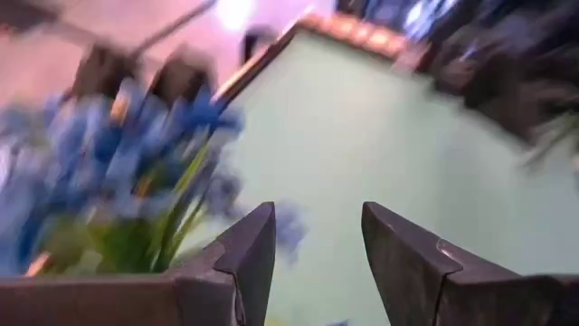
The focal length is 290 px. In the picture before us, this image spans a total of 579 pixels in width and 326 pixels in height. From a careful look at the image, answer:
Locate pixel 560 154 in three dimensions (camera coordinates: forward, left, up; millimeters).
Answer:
(654, -605, 25)

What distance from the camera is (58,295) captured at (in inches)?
1.38

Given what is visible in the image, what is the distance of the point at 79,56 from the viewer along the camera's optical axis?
6.179 ft

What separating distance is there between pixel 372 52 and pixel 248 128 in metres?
0.44

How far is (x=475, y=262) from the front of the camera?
0.205 ft

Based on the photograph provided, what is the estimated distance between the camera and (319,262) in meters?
0.43

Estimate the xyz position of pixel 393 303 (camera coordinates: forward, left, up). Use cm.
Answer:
(8.0, -2.8, -3.8)

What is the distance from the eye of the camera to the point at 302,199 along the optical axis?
492mm

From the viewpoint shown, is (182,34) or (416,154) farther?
(182,34)

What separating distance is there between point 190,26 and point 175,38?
20.0cm

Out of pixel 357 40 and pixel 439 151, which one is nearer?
pixel 439 151

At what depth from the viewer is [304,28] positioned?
32.22 inches

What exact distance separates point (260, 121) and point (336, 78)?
9.73 inches

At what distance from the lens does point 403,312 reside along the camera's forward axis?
76 millimetres

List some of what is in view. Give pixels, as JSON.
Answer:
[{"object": "blue blossoms", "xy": [109, 154]}]

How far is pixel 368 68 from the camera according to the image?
0.76 m

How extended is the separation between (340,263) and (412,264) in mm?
388

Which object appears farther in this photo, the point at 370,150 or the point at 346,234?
the point at 370,150
